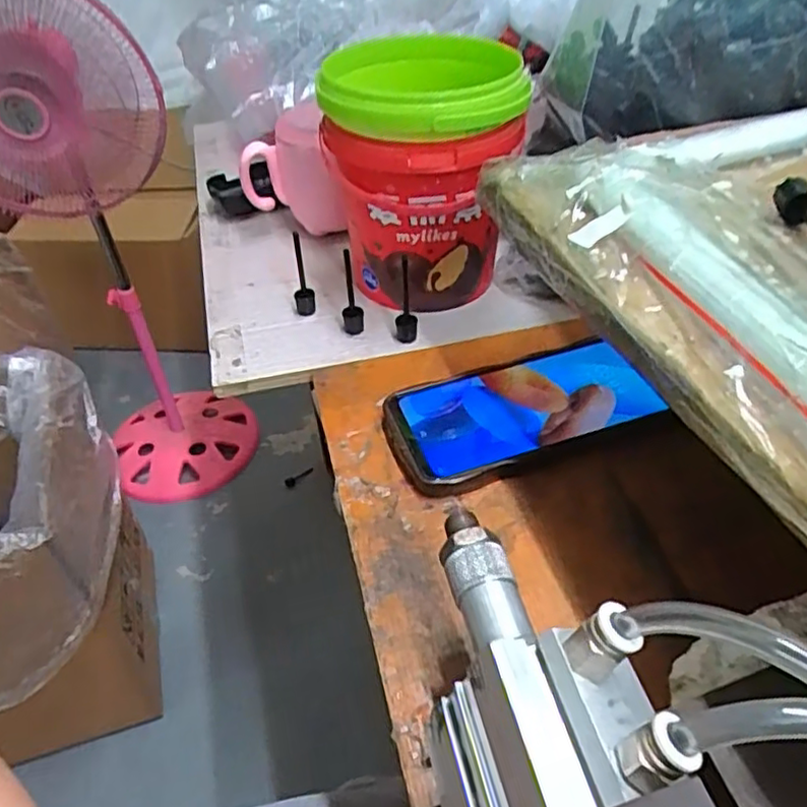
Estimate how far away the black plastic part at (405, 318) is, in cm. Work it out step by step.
Opposite edges: (405, 255), (404, 344)
Actual size ~ 5.9 cm
Size in the image = sqrt((405 - 404)**2 + (344 - 255)**2) = 89 px
Focal length ~ 680 px
Depth = focal length * actual size / size in the image = 680 * 5.9 / 89 = 45.1 cm
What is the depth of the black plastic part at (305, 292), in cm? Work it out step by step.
Opposite edges: (298, 232), (306, 316)
Actual size ~ 6.0 cm
Size in the image = sqrt((306 - 298)**2 + (316 - 232)**2) = 84 px
Depth = focal length * actual size / size in the image = 680 * 6.0 / 84 = 48.6 cm
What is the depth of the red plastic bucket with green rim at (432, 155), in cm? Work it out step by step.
Opposite edges: (424, 34), (424, 312)
Actual size ~ 19.4 cm
Size in the image = 312 - 34 = 278 px
Depth = focal length * actual size / size in the image = 680 * 19.4 / 278 = 47.5 cm
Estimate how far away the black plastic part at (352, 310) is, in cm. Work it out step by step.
Opposite edges: (348, 249), (352, 335)
Actual size ~ 5.9 cm
Size in the image = sqrt((352 - 348)**2 + (335 - 249)**2) = 86 px
Depth = focal length * actual size / size in the image = 680 * 5.9 / 86 = 46.7 cm
